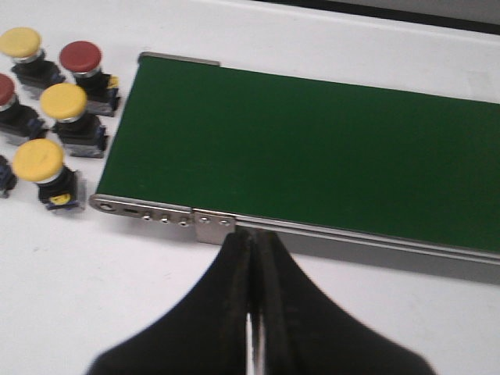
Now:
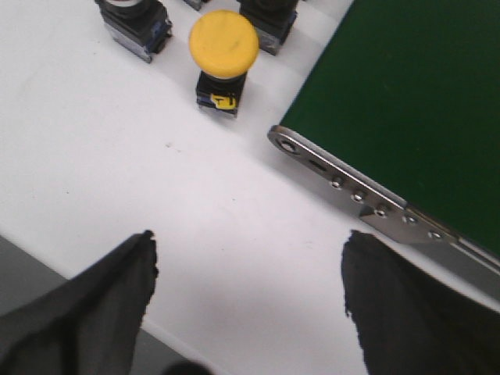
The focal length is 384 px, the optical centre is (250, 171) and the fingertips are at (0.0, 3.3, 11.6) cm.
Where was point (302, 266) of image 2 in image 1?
[167, 293]
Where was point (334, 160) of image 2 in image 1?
[134, 201]
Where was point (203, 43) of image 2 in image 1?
[22, 164]
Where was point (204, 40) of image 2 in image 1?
[22, 162]
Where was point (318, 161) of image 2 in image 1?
[128, 207]
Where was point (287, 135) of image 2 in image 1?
[100, 198]
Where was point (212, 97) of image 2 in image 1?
[52, 199]
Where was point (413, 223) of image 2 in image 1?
[207, 220]
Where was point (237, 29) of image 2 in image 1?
[43, 147]
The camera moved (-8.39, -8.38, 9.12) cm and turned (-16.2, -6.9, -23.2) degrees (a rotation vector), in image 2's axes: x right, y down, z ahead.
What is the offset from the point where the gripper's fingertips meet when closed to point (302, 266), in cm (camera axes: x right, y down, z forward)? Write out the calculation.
In image 1: (167, 293)
Lens distortion: small
Without the rotation = (167, 293) rotated by (16.2, 6.9, 23.2) degrees = (198, 151)
Disparity in y = 151 - 266 = -115 px
Pixels from centre = 151 - 171 = -20 px
Depth = (focal length * move down - pixels from centre * move ahead) / disparity = (384 * (-8.38) - (-20) * 9.12) / (-115) = (-3217.92 - (-182.4)) / (-115) = -3035.52 / (-115) = 26.4 cm
Right of the camera = (x - centre x) * depth / focal length = (302 - 250) * 26.4 / 384 = 3.6 cm
Down from the camera = (y - centre y) * depth / focal length = (266 - 171) * 26.4 / 384 = 6.5 cm
Offset = (right, down, depth) - fingertips = (3.6, 6.5, 26.4) - (0.0, 3.3, 11.6) = (3.6, 3.2, 14.8) cm
Would closing now pinch that exact spot? no
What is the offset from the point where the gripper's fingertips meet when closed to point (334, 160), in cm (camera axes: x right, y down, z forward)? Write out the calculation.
In image 1: (134, 201)
Lens distortion: small
Without the rotation = (134, 201) rotated by (16.2, 6.9, 23.2) degrees = (199, 55)
Disparity in x = 199 - 334 = -135 px
Pixels from centre = 199 - 250 = -51 px
Depth = (focal length * move right - pixels from centre * move ahead) / disparity = (384 * (-8.39) - (-51) * 9.12) / (-135) = (-3221.76 - (-465.12)) / (-135) = -2756.64 / (-135) = 20.4 cm
Right of the camera = (x - centre x) * depth / focal length = (334 - 250) * 20.4 / 384 = 4.5 cm
Down from the camera = (y - centre y) * depth / focal length = (160 - 171) * 20.4 / 384 = -0.6 cm
Offset = (right, down, depth) - fingertips = (4.5, -0.6, 20.4) - (0.0, 3.3, 11.6) = (4.5, -3.9, 8.8) cm
Would closing now pinch that exact spot? no
